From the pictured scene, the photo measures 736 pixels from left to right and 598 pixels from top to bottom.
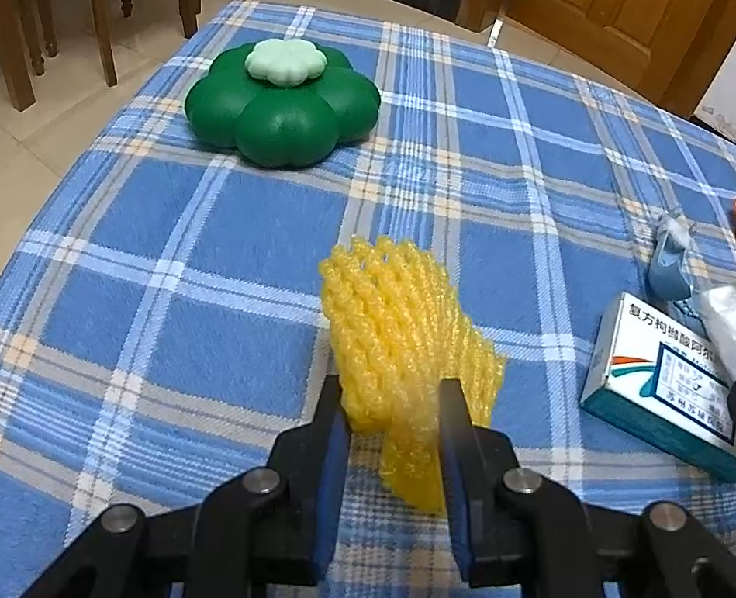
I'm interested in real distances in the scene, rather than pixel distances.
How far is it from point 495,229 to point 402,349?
0.392 ft

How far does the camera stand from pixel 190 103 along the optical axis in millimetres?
203

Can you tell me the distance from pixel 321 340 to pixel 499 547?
109mm

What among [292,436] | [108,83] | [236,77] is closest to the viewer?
[292,436]

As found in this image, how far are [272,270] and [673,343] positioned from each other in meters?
0.163

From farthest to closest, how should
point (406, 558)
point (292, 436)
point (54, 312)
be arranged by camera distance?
point (54, 312), point (406, 558), point (292, 436)

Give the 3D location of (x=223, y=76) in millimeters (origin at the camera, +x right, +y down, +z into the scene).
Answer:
(-71, -106, 204)

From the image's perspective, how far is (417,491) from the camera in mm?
124

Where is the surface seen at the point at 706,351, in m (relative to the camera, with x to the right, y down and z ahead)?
(0.142, 0.025, 0.163)

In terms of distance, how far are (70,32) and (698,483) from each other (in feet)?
6.569

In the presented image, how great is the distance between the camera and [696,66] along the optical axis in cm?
126.0

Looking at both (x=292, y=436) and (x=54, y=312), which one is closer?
(x=292, y=436)

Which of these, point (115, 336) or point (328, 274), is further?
point (115, 336)

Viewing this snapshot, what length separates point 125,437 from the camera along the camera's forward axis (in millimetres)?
135

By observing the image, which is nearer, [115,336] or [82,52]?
[115,336]

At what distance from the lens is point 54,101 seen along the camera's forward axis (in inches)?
42.29

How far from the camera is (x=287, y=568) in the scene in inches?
2.58

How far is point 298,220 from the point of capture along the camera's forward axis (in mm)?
195

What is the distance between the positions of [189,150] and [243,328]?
0.335 feet

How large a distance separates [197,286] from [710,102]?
187.5cm

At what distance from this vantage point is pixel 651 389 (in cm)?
15.0

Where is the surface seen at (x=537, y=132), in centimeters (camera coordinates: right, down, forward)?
(10.3, -10.1, 26.6)

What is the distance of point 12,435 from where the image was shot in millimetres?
125
